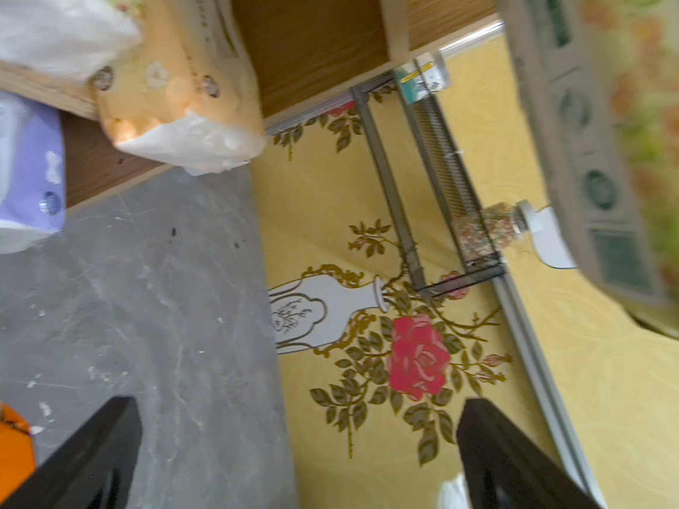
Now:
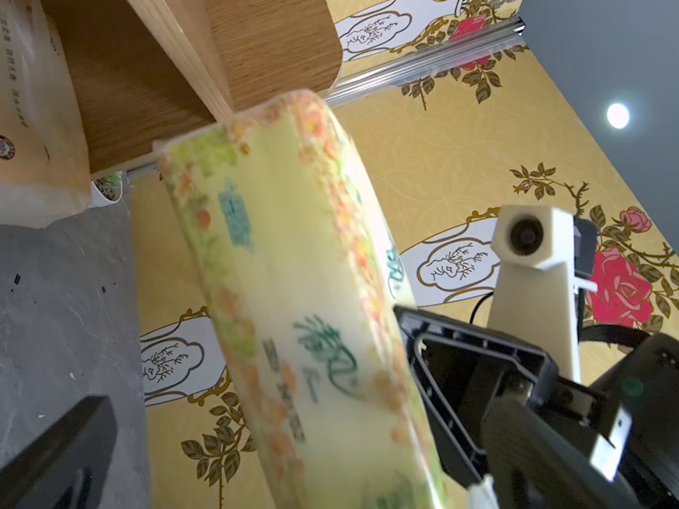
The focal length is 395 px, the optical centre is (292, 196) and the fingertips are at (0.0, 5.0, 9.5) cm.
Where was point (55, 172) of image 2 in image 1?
[244, 113]
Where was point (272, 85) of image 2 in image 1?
[445, 9]
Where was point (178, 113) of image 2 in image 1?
[343, 51]
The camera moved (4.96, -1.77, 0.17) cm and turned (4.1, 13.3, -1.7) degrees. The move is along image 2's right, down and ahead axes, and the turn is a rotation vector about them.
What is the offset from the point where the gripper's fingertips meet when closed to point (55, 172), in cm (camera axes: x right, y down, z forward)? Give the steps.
In image 1: (244, 113)
Lens distortion: small
Corrected for the turn = (244, 113) rotated by (-4.1, -13.3, 1.7) degrees = (150, 136)
Parallax in x = 150 - 55 = 95 px
Pixels from centre = 150 - 292 = -142 px
Depth = (focal length * move right - pixels from centre * move ahead) / parallax = (395 * 4.96 - (-142) * 0.17) / 95 = (1959.2 - (-24.14)) / 95 = 1983.34 / 95 = 20.9 cm
Right of the camera = (x - centre x) * depth / focal length = (55 - 292) * 20.9 / 395 = -12.5 cm
Down from the camera = (y - centre y) * depth / focal length = (172 - 196) * 20.9 / 395 = -1.3 cm
From the fingertips = (right, down, depth) - fingertips = (-12.5, -1.3, 20.9) - (0.0, 5.0, 9.5) = (-12.5, -6.3, 11.4) cm
Between the fingers? no
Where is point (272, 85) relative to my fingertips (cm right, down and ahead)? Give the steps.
In image 1: (445, 9)
Lens distortion: small
Corrected for the turn = (445, 9) rotated by (-4.1, -13.3, 1.7) degrees = (348, 55)
Parallax in x = 348 - 272 = 76 px
Pixels from centre = 348 - 292 = 56 px
Depth = (focal length * move right - pixels from centre * move ahead) / parallax = (395 * 4.96 - 56 * 0.17) / 76 = (1959.2 - 9.52) / 76 = 1949.68 / 76 = 25.7 cm
Right of the camera ~ -1.3 cm
Down from the camera ~ -6.8 cm
From the fingertips = (right, down, depth) - fingertips = (-1.3, -6.8, 25.7) - (0.0, 5.0, 9.5) = (-1.3, -11.8, 16.2) cm
Between the fingers? no
